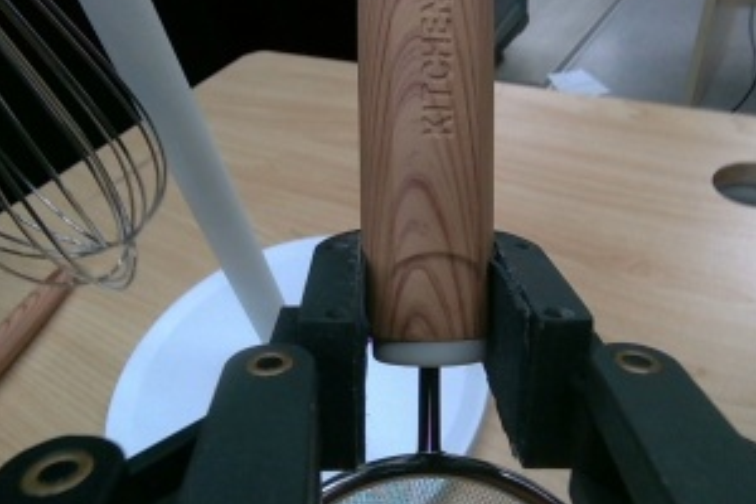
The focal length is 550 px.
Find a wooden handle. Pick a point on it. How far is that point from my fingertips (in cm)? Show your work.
Where the fingertips would meet: at (435, 293), depth: about 11.2 cm
Wooden handle: at (427, 149), depth: about 9.3 cm
Forward = object depth - fingertip depth = 9.3 - 11.2 = -1.9 cm
Right of the fingertips: about -0.3 cm
Down from the fingertips: about -2.5 cm
Straight-line distance = sqrt(forward^2 + right^2 + down^2) = sqrt((-1.9)^2 + (-0.3)^2 + (-2.5)^2) = 3.2 cm
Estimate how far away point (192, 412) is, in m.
0.289
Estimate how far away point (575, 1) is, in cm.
226.4
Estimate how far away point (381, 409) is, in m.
0.271
